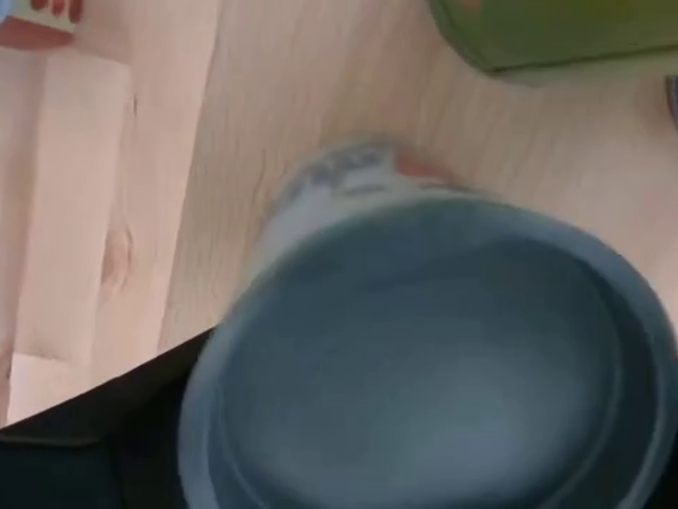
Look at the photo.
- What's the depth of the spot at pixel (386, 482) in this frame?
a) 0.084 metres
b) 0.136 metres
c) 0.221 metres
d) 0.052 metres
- a
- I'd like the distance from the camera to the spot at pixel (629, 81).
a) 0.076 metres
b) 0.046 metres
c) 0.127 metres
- c
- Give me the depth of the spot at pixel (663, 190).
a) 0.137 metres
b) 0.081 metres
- a
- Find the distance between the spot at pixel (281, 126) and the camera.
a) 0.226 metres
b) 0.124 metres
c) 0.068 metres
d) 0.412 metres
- b
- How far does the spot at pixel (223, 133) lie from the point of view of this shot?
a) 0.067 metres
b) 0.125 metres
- b
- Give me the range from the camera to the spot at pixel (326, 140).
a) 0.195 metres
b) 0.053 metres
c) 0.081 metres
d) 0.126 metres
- d
